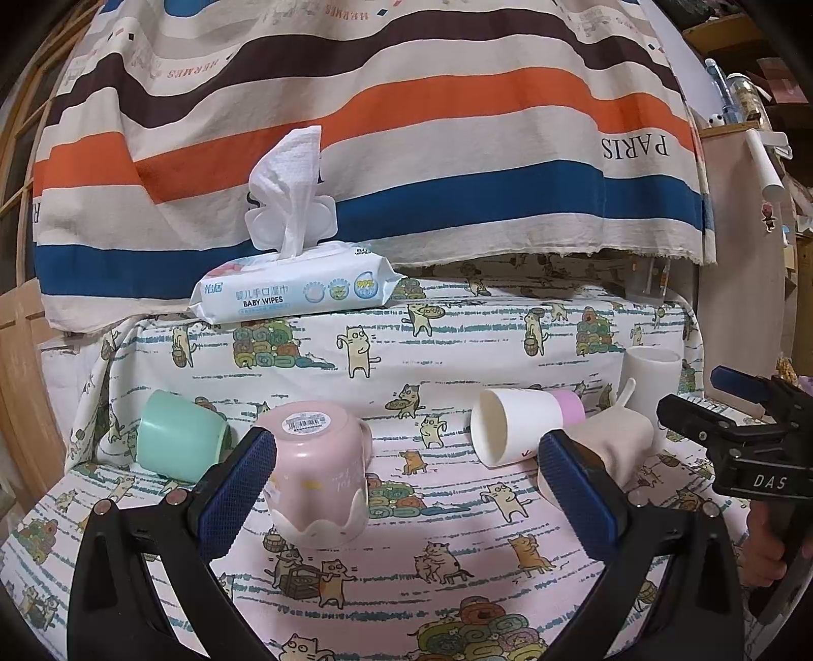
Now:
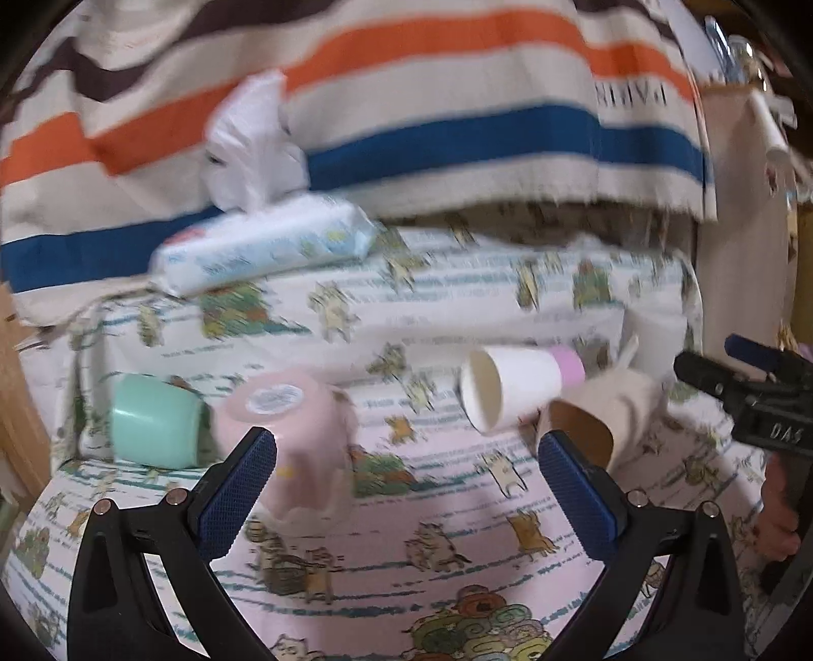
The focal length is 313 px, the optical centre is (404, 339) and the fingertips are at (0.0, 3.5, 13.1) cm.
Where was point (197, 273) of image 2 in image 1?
[233, 305]
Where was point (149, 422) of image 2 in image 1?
[173, 437]
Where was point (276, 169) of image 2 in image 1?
[310, 217]
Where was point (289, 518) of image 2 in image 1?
[308, 532]
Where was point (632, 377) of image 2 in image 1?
[629, 415]
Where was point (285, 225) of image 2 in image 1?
[317, 269]
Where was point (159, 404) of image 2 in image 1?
[184, 421]
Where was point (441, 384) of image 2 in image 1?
[452, 423]
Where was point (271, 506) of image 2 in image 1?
[291, 519]
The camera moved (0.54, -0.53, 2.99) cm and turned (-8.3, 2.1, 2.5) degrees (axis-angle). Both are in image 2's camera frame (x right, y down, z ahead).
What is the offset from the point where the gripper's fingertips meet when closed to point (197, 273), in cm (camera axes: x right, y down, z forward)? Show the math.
Same point in image 1: (233, 305)
Lens distortion: too large to triangulate
Depth by eye: about 22.6 cm
Right of the camera: about -18.2 cm
Down from the camera: about -5.8 cm
Offset = (right, down, depth) - fingertips = (-18.2, -5.8, 22.6) - (0.0, 3.5, 13.1) = (-18.2, -9.3, 9.5) cm
Would the fingertips close on that exact spot? no
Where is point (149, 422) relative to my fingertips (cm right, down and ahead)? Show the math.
Same point in image 1: (173, 437)
Lens distortion: too large to triangulate
Depth by eye: about 20.9 cm
Right of the camera: about -23.5 cm
Down from the camera: about 7.7 cm
Offset = (right, down, depth) - fingertips = (-23.5, 7.7, 20.9) - (0.0, 3.5, 13.1) = (-23.5, 4.2, 7.8) cm
Would the fingertips close on that exact spot? no
